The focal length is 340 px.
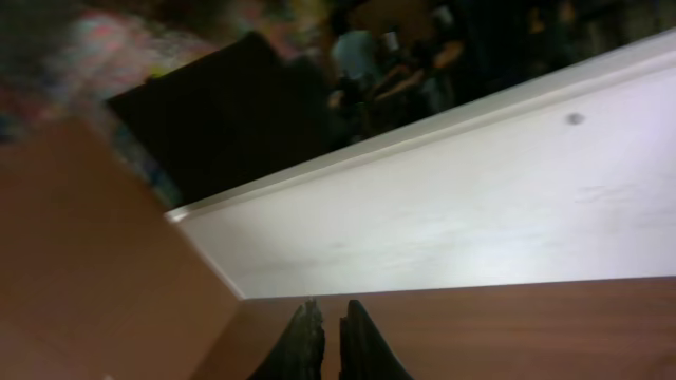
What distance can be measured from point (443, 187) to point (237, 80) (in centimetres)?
99.3

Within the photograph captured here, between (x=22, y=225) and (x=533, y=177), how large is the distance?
106.9 cm

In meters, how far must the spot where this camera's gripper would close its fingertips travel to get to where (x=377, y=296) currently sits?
0.83

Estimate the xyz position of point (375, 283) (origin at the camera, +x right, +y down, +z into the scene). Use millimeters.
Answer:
(104, 242, 881)

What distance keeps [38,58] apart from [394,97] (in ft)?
7.23

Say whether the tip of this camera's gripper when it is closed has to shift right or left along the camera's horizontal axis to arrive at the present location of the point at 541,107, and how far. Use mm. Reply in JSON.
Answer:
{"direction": "right", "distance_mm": 305}

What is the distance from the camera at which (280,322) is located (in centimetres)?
99.3

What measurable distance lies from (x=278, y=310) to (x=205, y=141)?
60.8 cm

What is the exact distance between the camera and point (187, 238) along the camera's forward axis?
109.9 cm

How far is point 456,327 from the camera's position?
0.69 meters

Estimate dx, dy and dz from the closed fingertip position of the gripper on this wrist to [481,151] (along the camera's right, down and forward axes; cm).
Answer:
(24.7, -9.9, 48.4)

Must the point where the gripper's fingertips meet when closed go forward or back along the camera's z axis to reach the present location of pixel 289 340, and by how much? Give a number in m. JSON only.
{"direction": "back", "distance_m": 0.027}

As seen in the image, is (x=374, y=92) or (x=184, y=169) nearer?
(x=184, y=169)

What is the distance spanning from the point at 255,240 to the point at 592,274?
0.78 metres

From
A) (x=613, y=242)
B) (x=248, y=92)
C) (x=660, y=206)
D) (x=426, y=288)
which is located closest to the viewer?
(x=660, y=206)

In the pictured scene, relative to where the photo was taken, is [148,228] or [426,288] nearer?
[426,288]

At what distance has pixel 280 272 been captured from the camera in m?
1.02

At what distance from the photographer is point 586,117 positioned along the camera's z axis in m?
0.49

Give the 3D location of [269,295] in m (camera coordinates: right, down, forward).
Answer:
(-0.213, 0.346, 1.118)

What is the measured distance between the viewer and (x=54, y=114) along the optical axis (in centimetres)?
204.7

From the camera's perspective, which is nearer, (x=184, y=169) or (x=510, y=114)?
(x=510, y=114)

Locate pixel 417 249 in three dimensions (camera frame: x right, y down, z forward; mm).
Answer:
(183, 134, 760)

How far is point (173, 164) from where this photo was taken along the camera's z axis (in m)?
1.07

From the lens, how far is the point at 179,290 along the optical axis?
3.397ft

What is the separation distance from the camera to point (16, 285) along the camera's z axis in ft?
2.45

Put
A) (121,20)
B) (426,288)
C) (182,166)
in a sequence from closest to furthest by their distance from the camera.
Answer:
(426,288), (182,166), (121,20)

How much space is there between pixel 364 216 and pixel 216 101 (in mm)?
782
